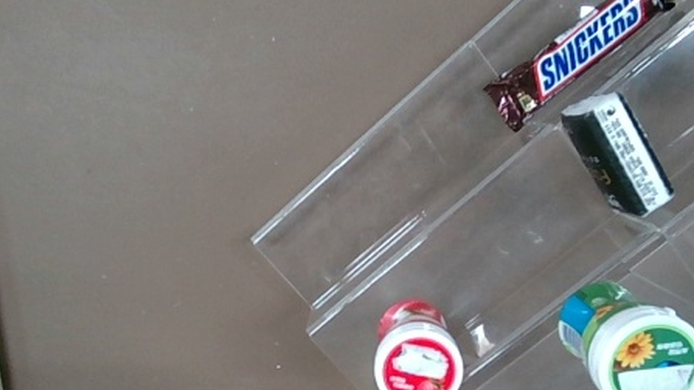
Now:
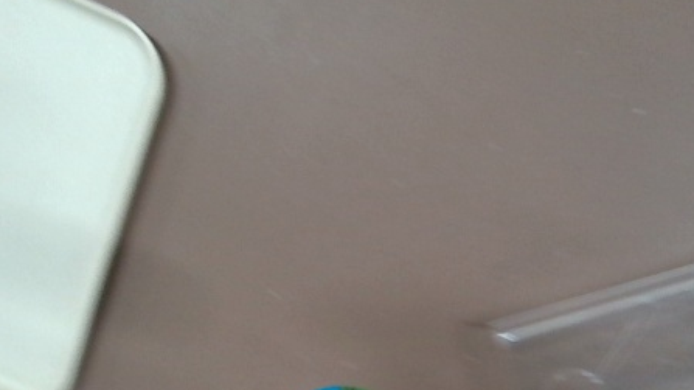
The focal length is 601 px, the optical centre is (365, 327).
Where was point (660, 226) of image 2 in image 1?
[331, 109]
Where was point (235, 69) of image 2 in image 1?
[1, 135]
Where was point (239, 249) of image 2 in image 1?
[65, 255]
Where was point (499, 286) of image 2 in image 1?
[245, 203]
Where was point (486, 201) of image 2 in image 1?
[205, 147]
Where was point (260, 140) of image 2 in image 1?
[40, 175]
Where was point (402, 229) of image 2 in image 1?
[161, 192]
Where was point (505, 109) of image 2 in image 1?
[183, 79]
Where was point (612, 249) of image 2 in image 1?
[307, 141]
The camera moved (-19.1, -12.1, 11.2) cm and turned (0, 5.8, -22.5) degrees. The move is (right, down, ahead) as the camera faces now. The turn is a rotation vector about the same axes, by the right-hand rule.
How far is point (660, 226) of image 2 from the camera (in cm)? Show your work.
In image 1: (331, 109)
Lens distortion: small
With the camera's turn undone = (331, 109) rotated by (0, -5.8, 22.5) degrees = (358, 100)
Disparity in x = 358 − 660 = -302 px
Pixels from centre = 358 − 365 = -7 px
Depth = (focal length × move right − pixels from centre × move ahead) ÷ disparity = (601 × (-19.1) − (-7) × 11.2) ÷ (-302) = (-11479.1 − (-78.4)) ÷ (-302) = -11400.7 ÷ (-302) = 37.8 cm
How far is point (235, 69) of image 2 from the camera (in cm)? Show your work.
In image 1: (1, 135)
Lens distortion: small
With the camera's turn undone = (1, 135) rotated by (0, -5.8, 22.5) degrees = (25, -22)
Disparity in x = 25 − 235 = -210 px
Pixels from centre = 25 − 365 = -340 px
Depth = (focal length × move right − pixels from centre × move ahead) ÷ disparity = (601 × (-19.1) − (-340) × 11.2) ÷ (-210) = (-11479.1 − (-3808)) ÷ (-210) = -7671.1 ÷ (-210) = 36.5 cm
